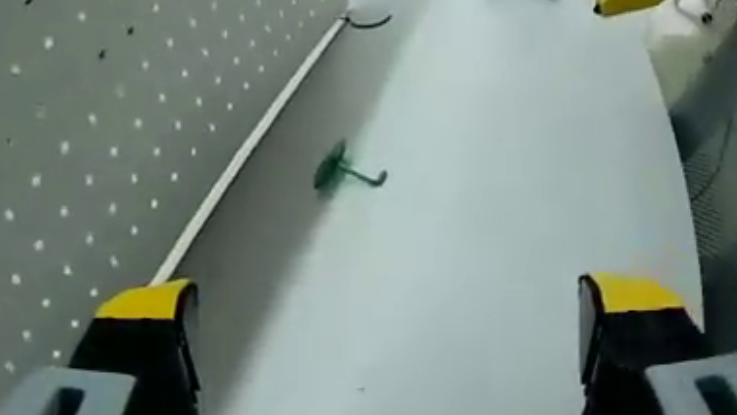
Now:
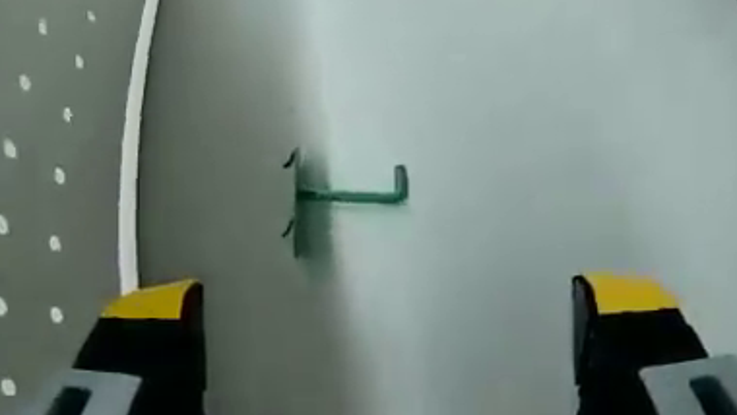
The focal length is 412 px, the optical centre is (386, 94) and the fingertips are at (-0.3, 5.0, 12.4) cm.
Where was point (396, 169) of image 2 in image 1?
[383, 171]
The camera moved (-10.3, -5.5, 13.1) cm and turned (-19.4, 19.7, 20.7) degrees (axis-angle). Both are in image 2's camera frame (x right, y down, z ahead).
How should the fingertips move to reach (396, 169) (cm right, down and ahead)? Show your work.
In image 1: (383, 171)
Lens distortion: small
With the camera's turn undone = (383, 171) rotated by (19.4, -19.7, -20.7) degrees = (241, 55)
Parallax in x = 241 − 396 = -155 px
Pixels from centre = 241 − 386 = -145 px
Depth = (focal length × move right − pixels from centre × move ahead) / parallax = (412 × (-10.3) − (-145) × 13.1) / (-155) = (-4243.6 − (-1899.5)) / (-155) = -2344.1 / (-155) = 15.1 cm
Right of the camera = (x − centre x) × depth / focal length = (396 − 386) × 15.1 / 412 = 0.4 cm
Down from the camera = (y − centre y) × depth / focal length = (169 − 94) × 15.1 / 412 = 2.7 cm
Offset = (right, down, depth) − fingertips = (0.4, 2.7, 15.1) − (-0.3, 5.0, 12.4) = (0.7, -2.3, 2.7) cm
Between the fingers? no
